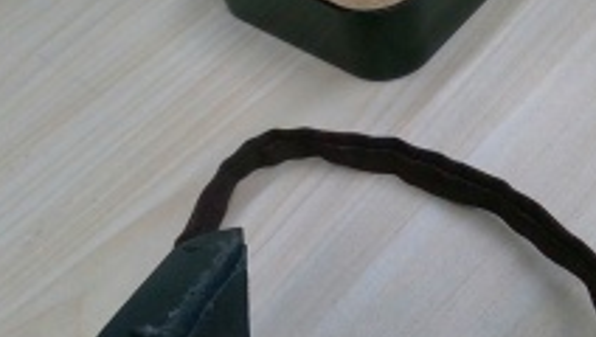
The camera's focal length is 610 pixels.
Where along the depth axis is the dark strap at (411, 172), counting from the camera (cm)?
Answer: 18.8
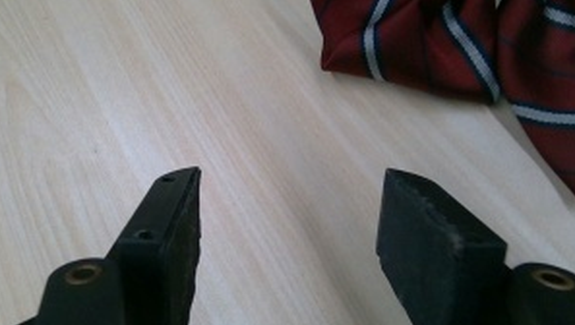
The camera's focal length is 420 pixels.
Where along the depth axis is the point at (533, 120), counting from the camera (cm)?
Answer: 15.8
